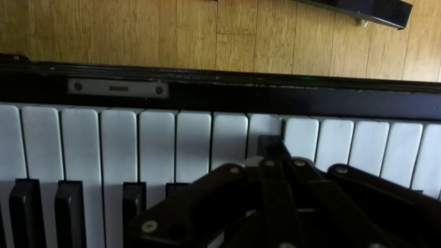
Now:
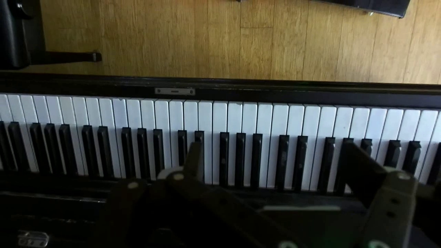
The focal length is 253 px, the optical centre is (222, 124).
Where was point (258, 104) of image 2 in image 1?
[318, 119]
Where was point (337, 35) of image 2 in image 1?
[329, 48]
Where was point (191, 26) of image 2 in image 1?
[155, 28]
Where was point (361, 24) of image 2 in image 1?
[354, 37]
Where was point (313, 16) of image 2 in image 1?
[301, 24]
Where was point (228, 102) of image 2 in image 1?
[248, 115]
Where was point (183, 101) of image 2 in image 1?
[139, 111]
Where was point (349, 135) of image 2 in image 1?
out of view
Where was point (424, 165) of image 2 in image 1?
out of view
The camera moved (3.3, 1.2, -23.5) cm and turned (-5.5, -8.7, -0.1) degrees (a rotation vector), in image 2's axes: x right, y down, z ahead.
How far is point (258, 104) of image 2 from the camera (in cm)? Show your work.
Match in image 1: (318, 119)
Lens distortion: small
With the camera's turn undone = (318, 119) rotated by (5.5, 8.7, 0.1) degrees = (366, 93)
Parallax in x = 366 − 258 = 108 px
Pixels from centre = 366 − 222 = 144 px
Depth = (focal length × move right − pixels from centre × move ahead) ÷ parallax = (253 × 3.3 − 144 × (-23.5)) ÷ 108 = (834.9 − (-3384)) ÷ 108 = 4218.9 ÷ 108 = 39.1 cm
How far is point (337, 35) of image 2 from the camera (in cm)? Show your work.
Match in image 1: (329, 48)
Lens distortion: small
With the camera's turn undone = (329, 48) rotated by (5.5, 8.7, 0.1) degrees = (383, 13)
Parallax in x = 383 − 337 = 46 px
Pixels from centre = 383 − 222 = 161 px
Depth = (focal length × move right − pixels from centre × move ahead) ÷ parallax = (253 × 3.3 − 161 × (-23.5)) ÷ 46 = (834.9 − (-3783.5)) ÷ 46 = 4618.4 ÷ 46 = 100.4 cm
